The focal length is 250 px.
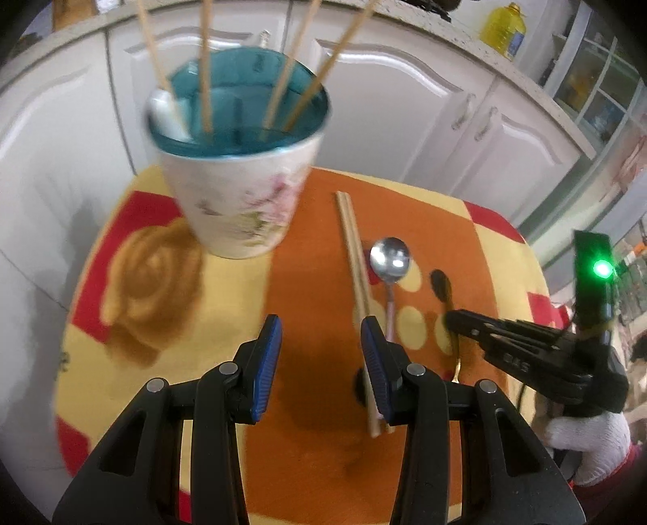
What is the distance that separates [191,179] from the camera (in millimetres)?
116

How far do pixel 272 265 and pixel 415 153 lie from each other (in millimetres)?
514

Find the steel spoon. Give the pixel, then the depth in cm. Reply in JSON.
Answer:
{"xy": [391, 259], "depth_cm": 21.4}

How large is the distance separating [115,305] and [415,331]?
10.27 inches

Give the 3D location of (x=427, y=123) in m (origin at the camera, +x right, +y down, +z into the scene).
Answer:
(0.245, -0.322, 0.464)

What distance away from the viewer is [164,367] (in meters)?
0.14

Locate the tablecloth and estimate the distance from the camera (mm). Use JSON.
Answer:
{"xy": [307, 282], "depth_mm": 206}

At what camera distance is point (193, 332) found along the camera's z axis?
0.540 feet

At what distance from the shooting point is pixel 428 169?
0.58 metres

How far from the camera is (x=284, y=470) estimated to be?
0.13 metres

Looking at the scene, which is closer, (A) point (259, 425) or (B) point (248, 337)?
(A) point (259, 425)

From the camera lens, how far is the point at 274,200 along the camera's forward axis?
150mm

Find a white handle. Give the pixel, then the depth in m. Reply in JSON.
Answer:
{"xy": [163, 110], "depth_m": 0.088}

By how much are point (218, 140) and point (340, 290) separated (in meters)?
0.16

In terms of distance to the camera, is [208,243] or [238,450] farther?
[208,243]

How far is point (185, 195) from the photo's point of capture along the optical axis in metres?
0.13

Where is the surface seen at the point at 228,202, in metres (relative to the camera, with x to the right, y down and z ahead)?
(-0.053, -0.036, 0.134)

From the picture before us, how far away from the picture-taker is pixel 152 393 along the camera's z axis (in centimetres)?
6.0

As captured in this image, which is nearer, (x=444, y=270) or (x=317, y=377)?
(x=317, y=377)

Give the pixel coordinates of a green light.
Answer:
(601,269)

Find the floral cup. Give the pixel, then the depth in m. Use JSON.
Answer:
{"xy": [242, 194], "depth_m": 0.131}

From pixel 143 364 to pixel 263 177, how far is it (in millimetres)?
159
